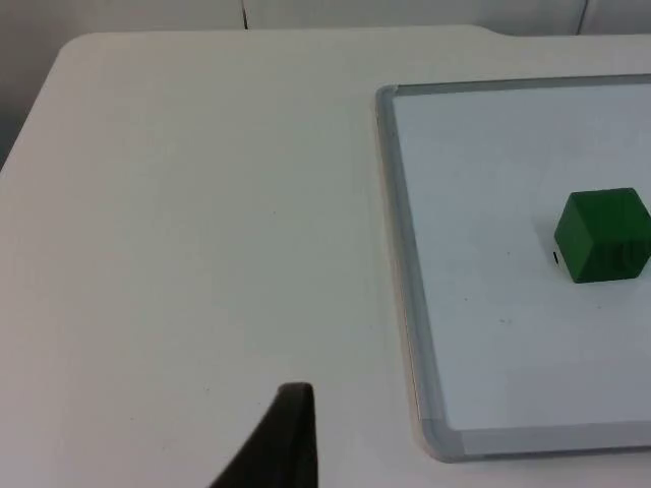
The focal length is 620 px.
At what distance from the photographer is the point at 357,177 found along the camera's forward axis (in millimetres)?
565

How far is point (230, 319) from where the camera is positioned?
1.523 feet

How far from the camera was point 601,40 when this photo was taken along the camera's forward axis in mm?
707

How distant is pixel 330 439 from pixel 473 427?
92mm

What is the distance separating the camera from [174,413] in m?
0.415

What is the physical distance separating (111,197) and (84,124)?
117 mm

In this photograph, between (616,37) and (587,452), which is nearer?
(587,452)

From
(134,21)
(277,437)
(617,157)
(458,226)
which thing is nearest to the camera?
(277,437)

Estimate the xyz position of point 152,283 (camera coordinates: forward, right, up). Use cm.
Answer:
(48.9, -13.9, -2.2)

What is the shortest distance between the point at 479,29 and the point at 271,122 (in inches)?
11.21

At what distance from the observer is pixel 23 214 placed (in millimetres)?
542

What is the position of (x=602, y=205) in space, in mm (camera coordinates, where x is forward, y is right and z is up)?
(454, 197, 36)

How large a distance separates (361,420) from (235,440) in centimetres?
8.2

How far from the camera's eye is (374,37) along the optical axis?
0.720 m

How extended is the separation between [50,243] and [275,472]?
1.598 ft

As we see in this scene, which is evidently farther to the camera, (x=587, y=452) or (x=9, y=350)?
(x=9, y=350)

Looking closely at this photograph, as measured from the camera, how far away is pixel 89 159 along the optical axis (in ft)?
1.931

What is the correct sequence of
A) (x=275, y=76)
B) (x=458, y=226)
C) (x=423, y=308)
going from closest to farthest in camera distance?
(x=423, y=308)
(x=458, y=226)
(x=275, y=76)

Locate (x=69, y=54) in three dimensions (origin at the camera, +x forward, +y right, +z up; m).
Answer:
(0.709, -0.293, 0.226)

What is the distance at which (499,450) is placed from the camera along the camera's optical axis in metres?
0.392

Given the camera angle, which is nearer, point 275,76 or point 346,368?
point 346,368

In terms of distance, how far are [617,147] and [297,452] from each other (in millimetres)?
569

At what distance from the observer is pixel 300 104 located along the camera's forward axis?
2.096ft
